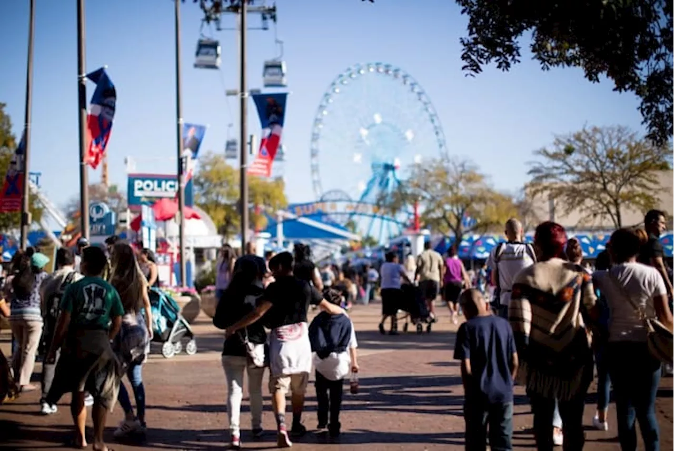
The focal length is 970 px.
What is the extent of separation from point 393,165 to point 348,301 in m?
34.1

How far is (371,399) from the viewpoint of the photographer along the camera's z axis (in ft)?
35.5

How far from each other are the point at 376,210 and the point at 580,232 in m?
24.9

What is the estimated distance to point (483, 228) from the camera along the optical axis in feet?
196

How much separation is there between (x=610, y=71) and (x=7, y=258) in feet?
101

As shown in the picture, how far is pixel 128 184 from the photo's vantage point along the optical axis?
37.4 metres

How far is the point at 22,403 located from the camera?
1085 centimetres

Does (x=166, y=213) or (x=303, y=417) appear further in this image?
(x=166, y=213)

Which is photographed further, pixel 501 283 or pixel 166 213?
pixel 166 213

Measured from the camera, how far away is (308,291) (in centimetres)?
827

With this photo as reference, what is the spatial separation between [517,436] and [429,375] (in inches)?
179

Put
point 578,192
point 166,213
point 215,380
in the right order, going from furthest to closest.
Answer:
point 578,192 > point 166,213 > point 215,380

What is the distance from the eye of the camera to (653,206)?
4203cm

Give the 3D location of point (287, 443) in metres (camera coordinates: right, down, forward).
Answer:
(-0.41, 1.81, 8.02)

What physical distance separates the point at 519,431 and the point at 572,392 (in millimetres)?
2583

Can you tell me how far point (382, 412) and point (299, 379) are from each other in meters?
1.84

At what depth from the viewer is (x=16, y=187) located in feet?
93.5

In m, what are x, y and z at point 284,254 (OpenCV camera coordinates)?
(-0.45, 0.25, 8.20)

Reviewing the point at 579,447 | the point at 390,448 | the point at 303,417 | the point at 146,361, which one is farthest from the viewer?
the point at 146,361

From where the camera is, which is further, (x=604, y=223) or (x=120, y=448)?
(x=604, y=223)

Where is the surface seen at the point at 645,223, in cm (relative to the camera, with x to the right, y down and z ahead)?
(293, -1, 917)

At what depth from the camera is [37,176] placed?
44.5m

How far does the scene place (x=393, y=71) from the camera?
6269cm
